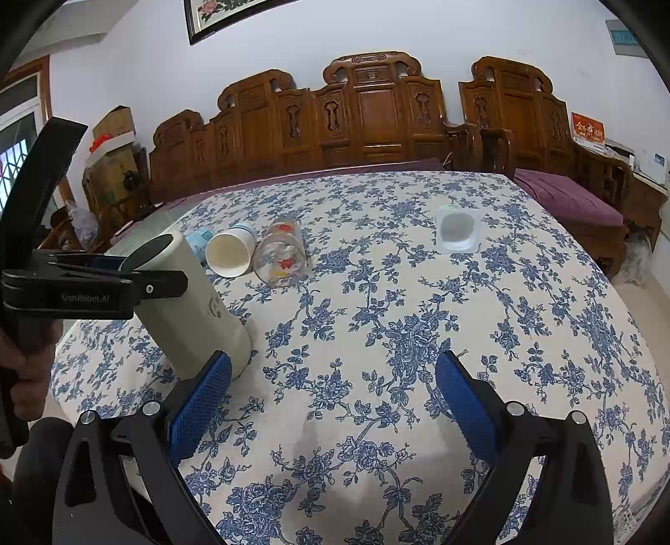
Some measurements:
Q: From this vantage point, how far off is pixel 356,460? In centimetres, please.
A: Relative to the camera, pixel 356,460 sits at a depth of 15cm.
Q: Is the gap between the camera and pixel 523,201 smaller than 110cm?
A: yes
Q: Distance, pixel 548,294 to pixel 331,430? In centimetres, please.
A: The distance separating pixel 548,294 and pixel 331,430 is roughly 29cm.
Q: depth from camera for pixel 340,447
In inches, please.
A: Pixel 340,447 is at a depth of 6in.
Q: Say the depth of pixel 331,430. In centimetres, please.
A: Measured from the camera, pixel 331,430 is 17cm away.
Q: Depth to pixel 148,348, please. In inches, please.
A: Seen from the camera, pixel 148,348 lies at a depth of 10in.
